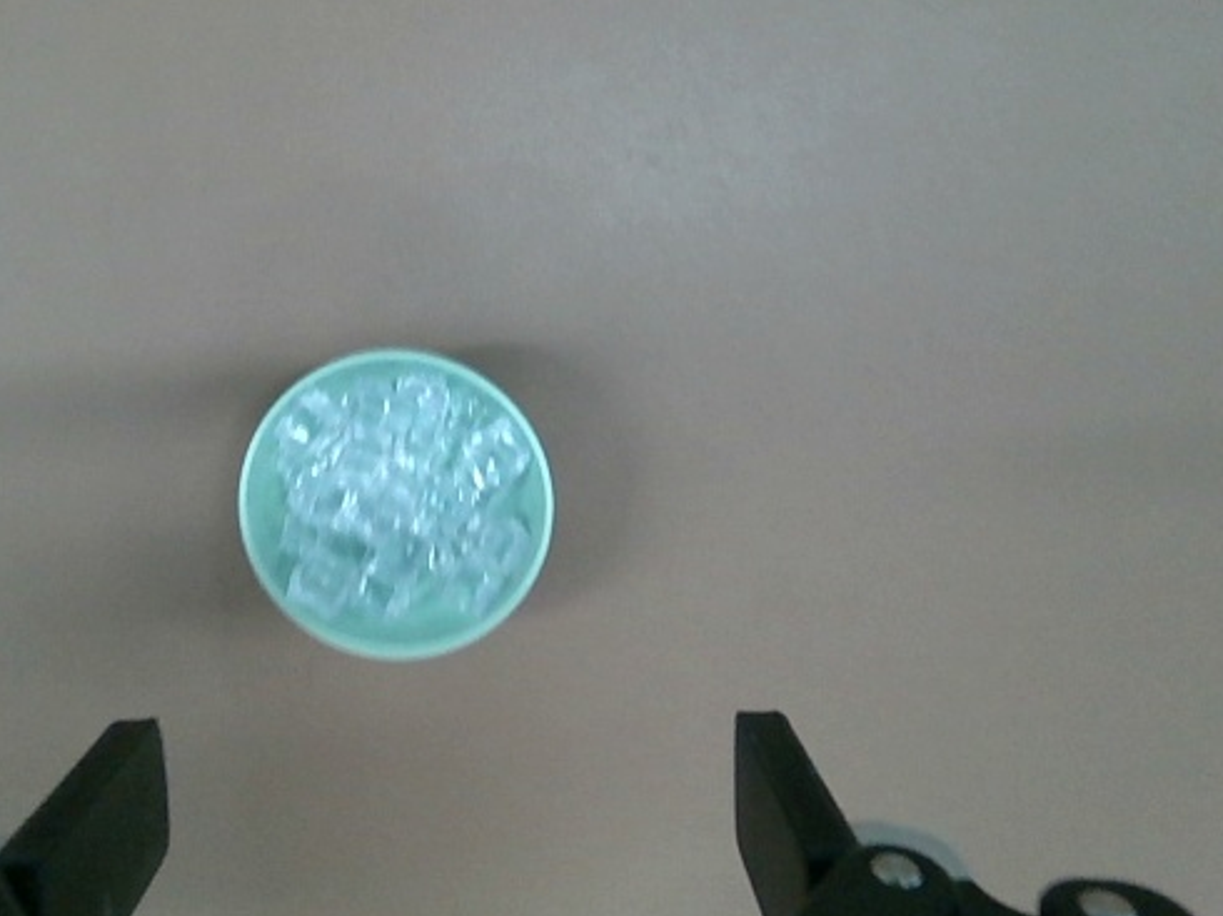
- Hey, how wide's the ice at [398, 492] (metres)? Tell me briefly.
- Width-wise, the ice at [398, 492] comes in at 0.099m.
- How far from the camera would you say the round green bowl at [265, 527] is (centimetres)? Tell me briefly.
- The depth of the round green bowl at [265, 527] is 42.2cm.
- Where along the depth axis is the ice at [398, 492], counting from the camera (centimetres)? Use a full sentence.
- Relative to the camera, the ice at [398, 492] sits at a depth of 42.5cm.
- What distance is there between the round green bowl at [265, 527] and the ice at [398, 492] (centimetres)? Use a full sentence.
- The actual distance between the round green bowl at [265, 527] and the ice at [398, 492] is close to 5.9cm.
